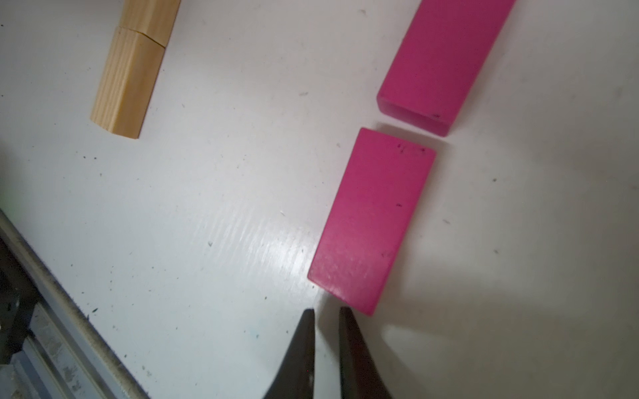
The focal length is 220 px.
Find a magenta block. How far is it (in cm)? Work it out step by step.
Position in the image: (373, 220)
Edge pixels: (337, 297), (400, 138)
Apparent span = sqrt((400 - 337)^2 + (297 - 138)^2) = 171 px
Actual span ≈ 6.2 cm
Depth = focal length * actual span / apparent span = 220 * 6.2 / 171 = 8.0 cm
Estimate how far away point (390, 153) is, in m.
0.083
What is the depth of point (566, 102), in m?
0.080
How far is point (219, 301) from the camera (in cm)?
12.2
